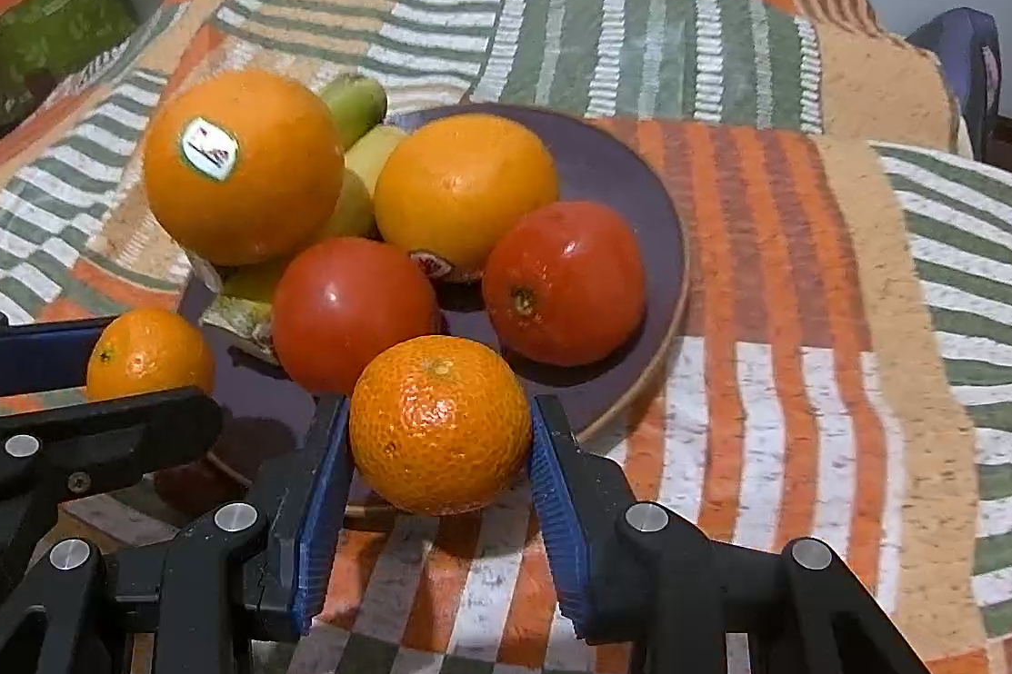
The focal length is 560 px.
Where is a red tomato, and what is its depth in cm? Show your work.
Location: (565, 278)
Opposite edges: (543, 207), (585, 365)
Apparent span = √((585 - 543)² + (365 - 207)²) = 163 px
Physical span ≈ 4.3 cm
Depth = focal length · physical span / apparent span = 560 · 4.3 / 163 = 14.8 cm
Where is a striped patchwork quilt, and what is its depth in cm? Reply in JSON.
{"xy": [877, 381], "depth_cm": 13.8}
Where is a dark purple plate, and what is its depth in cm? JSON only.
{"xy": [266, 410], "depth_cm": 17.5}
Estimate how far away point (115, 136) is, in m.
0.335
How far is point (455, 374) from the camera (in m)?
0.103
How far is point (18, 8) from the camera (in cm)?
97.7
